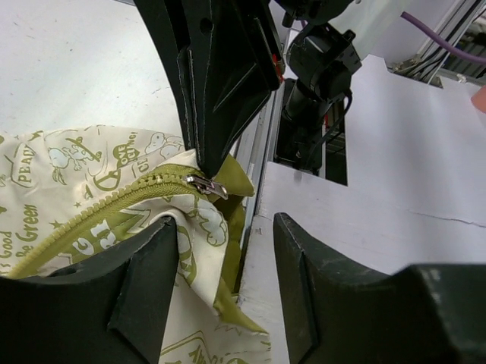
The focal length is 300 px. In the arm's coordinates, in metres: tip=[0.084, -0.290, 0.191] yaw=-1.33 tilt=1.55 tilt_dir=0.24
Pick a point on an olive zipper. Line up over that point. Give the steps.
Olive zipper: pixel (169, 180)
Going straight down, the gripper lands at: (226, 218)
Offset right in the picture ≈ -0.030 m
Offset up in the picture ≈ 0.012 m
Picture right, in the arm's axes = (cos(yaw), sin(yaw)) = (cos(-1.33), sin(-1.33)) = (0.238, -0.971)
Picture up, in the arm's axes = (-sin(yaw), cos(yaw)) = (0.971, 0.238)
Move = offset right × picture right + offset up × picture up = -0.030 × (0.238, -0.971) + 0.012 × (0.971, 0.238) = (0.005, 0.032) m
New position = tip + move = (0.084, -0.290) + (0.005, 0.032) = (0.089, -0.258) m
Distance to move = √(0.005² + 0.032²) = 0.032 m
Lined up already (within 0.02 m)? 0.032 ≥ 0.02, so no
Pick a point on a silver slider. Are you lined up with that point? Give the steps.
Silver slider: pixel (206, 186)
Going straight down, the gripper lands at: (226, 218)
Offset right in the picture ≈ -0.011 m
Offset up in the picture ≈ 0.019 m
Picture right, in the arm's axes = (cos(yaw), sin(yaw)) = (cos(-1.33), sin(-1.33)) = (0.238, -0.971)
Picture up, in the arm's axes = (-sin(yaw), cos(yaw)) = (0.971, 0.238)
Move = offset right × picture right + offset up × picture up = -0.011 × (0.238, -0.971) + 0.019 × (0.971, 0.238) = (0.016, 0.015) m
New position = tip + move = (0.084, -0.290) + (0.016, 0.015) = (0.100, -0.275) m
Distance to move = √(0.016² + 0.015²) = 0.022 m
Lined up (within 0.02 m)? 0.022 ≥ 0.02, so no
